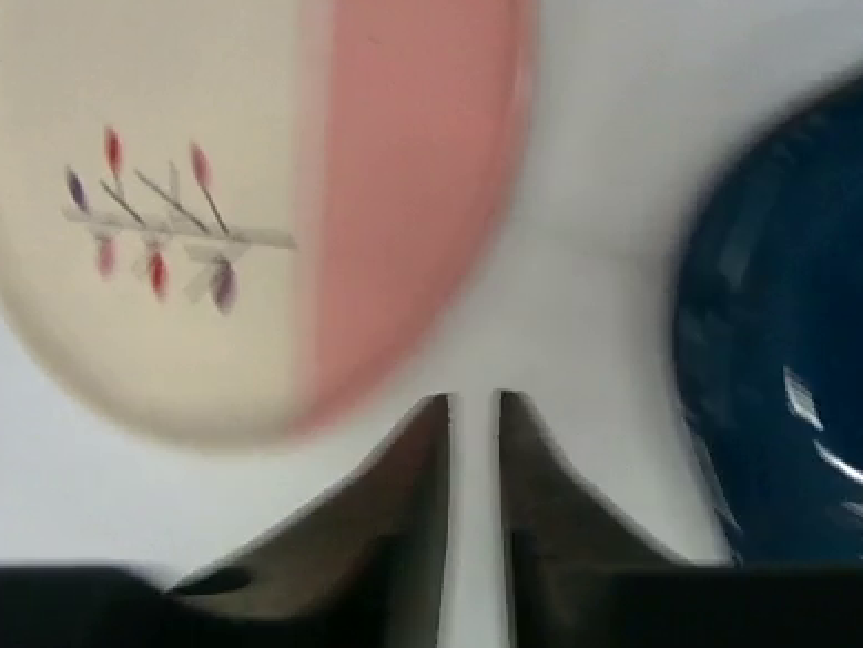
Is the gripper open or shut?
The gripper's fingers are slightly apart, with nothing visible between them.

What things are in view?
A cream-and-pink plate, a glossy dark blue dish, and gripper fingers.

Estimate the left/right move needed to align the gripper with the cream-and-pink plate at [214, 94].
Left: 8.1 centimeters

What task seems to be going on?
Possibly handling dishes on a white surface.

